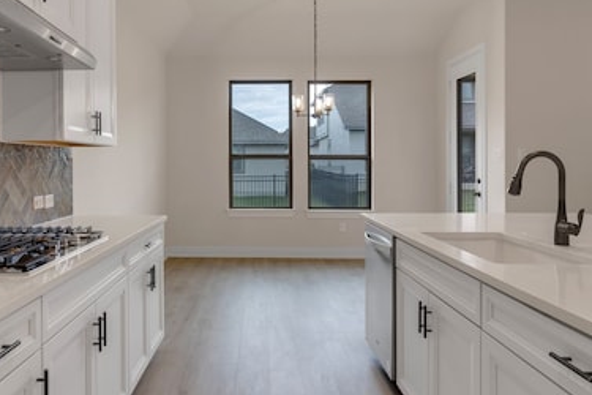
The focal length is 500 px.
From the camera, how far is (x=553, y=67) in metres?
4.87

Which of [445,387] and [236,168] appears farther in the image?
[236,168]

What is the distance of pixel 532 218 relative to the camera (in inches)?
124

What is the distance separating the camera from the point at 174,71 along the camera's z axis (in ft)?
21.1

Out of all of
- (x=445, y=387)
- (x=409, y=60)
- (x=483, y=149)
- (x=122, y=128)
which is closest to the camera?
(x=445, y=387)

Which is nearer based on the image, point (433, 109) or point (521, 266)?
point (521, 266)

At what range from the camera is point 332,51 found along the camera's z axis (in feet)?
21.2

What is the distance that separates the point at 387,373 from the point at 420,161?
4211 millimetres

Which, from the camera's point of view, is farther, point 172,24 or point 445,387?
point 172,24

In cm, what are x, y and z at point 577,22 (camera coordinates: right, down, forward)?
(255, -161, 489)

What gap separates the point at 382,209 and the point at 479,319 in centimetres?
507

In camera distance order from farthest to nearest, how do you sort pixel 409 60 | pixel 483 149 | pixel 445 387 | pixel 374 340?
pixel 409 60, pixel 483 149, pixel 374 340, pixel 445 387

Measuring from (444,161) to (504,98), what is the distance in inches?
66.1

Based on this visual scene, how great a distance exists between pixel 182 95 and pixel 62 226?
13.8 feet

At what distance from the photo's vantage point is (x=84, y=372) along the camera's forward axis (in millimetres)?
1792

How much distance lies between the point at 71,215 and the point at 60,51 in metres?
1.54

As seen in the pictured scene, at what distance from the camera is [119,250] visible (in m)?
2.19

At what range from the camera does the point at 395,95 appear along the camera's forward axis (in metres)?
6.70

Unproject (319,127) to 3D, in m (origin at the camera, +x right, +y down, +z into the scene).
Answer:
(0.29, -0.94, 6.77)

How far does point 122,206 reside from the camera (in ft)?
14.5

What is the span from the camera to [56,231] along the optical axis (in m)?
2.25

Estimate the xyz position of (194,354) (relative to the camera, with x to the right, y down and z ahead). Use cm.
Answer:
(-66, 102, 325)

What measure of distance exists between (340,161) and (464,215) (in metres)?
3.58
